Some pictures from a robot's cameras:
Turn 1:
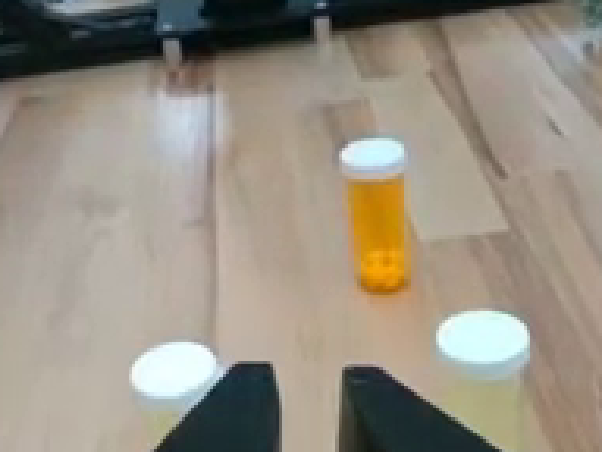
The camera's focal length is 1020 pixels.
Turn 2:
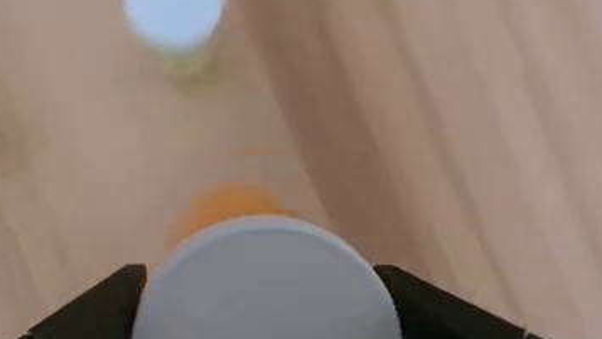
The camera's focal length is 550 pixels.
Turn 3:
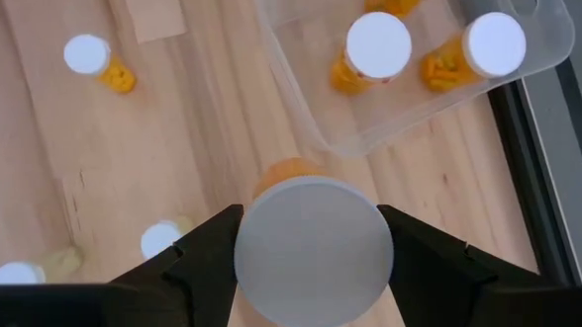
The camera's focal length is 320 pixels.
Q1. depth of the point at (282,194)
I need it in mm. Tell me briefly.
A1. About 84 millimetres from the camera.

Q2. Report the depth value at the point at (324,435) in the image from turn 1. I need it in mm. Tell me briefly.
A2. 360 millimetres or so.

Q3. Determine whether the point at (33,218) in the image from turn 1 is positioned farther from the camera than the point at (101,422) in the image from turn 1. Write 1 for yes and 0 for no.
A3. 1

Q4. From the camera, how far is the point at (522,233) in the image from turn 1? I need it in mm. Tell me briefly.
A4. Looks like 464 millimetres.

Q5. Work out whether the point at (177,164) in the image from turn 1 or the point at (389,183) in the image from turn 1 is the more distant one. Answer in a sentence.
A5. I think the point at (177,164) in the image from turn 1.

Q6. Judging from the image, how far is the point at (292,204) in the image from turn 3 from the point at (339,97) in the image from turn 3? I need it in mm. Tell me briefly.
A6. 215 millimetres

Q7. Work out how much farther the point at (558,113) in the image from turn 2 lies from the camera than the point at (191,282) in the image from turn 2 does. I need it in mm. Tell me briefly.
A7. Close to 139 millimetres.

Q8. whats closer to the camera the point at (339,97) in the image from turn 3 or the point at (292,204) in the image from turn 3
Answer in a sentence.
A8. The point at (292,204) in the image from turn 3 is closest.

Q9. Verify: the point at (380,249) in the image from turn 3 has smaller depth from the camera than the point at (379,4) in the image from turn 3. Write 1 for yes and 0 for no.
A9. 1

